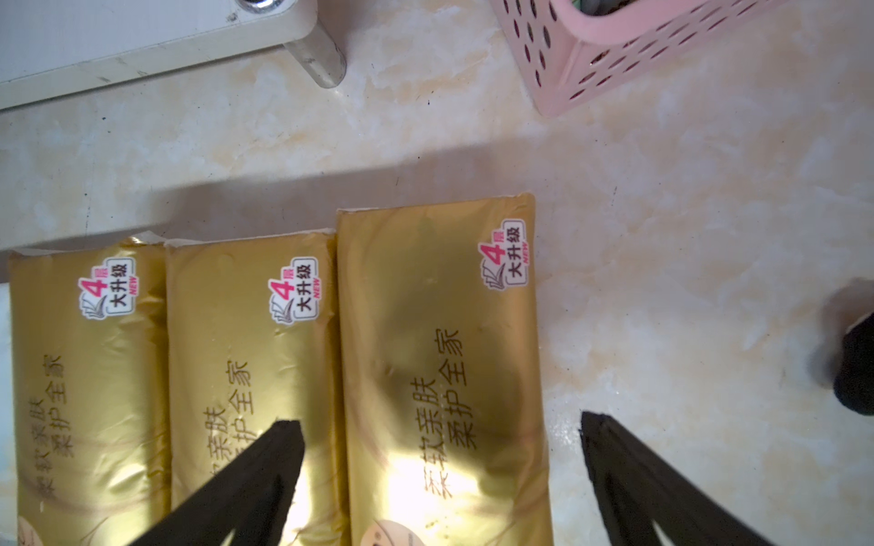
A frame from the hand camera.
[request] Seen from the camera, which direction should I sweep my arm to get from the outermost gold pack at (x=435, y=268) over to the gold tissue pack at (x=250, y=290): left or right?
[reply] left
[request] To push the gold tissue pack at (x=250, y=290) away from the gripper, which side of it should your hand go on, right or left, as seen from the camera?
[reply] right
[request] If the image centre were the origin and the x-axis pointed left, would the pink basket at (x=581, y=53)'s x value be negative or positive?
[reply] negative
